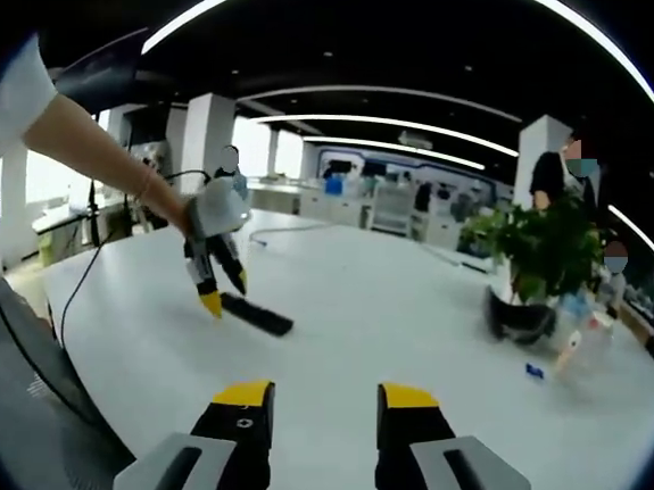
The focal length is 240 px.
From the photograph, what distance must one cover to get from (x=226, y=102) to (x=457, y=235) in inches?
168.03

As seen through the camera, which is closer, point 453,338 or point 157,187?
point 157,187

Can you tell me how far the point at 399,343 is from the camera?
34.4cm

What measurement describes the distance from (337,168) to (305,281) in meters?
5.236

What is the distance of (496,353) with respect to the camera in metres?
0.324

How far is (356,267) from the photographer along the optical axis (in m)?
0.648

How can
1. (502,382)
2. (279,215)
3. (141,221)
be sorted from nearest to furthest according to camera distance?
(502,382)
(279,215)
(141,221)

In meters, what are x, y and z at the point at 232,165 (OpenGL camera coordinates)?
(-0.912, 0.797, -2.147)

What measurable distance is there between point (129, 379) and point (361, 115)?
5362 mm

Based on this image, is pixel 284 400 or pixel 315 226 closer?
pixel 284 400

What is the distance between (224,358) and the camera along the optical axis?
0.868ft

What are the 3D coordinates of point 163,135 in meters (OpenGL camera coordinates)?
(-1.278, 0.908, -1.446)

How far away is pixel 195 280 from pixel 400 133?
18.869 ft

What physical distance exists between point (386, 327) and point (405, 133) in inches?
222.32

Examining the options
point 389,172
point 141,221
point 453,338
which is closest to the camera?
point 453,338

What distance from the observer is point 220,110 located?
3.507 meters

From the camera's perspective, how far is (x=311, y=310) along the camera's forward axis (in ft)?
1.343

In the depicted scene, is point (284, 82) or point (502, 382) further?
point (284, 82)

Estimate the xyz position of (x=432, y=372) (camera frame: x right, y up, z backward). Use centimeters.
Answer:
(15.2, -17.6, -28.3)

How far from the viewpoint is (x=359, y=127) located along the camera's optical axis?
16.787 ft

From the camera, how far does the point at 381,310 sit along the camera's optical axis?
0.441 meters

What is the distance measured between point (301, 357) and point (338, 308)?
152 millimetres

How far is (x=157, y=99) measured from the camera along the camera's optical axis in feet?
9.411
